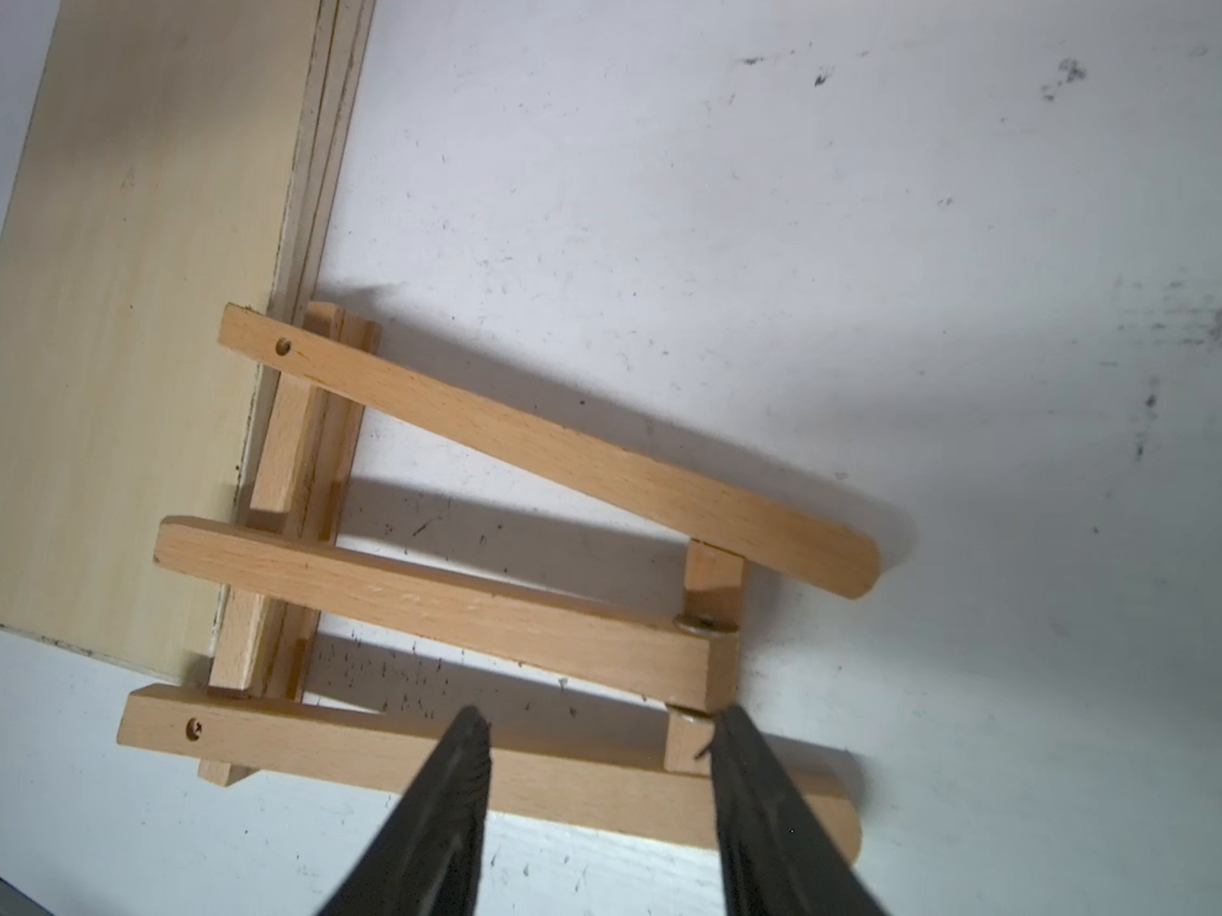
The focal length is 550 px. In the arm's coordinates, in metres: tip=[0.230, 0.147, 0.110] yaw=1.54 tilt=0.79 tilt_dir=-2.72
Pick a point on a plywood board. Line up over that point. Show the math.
Plywood board: pixel (108, 410)
Going straight down, the gripper lands at: (695, 671)
Gap right in the image ≈ -0.331 m
Gap up in the image ≈ 0.102 m
Image right, in the arm's axes = (cos(yaw), sin(yaw)) = (cos(1.54), sin(1.54)) = (0.031, 1.000)
Image up, in the arm's axes = (-sin(yaw), cos(yaw)) = (-1.000, 0.031)
Move = gap right * image right + gap up * image up = -0.331 * (0.031, 1.000) + 0.102 * (-1.000, 0.031) = (-0.112, -0.328) m
Goal = tip + move = (0.230, 0.147) + (-0.112, -0.328) = (0.118, -0.181) m
Distance to move = sqrt((-0.112)^2 + (-0.328)^2) = 0.347 m
Lined up before moving (within 0.02 m)? 0.347 >= 0.02, so no
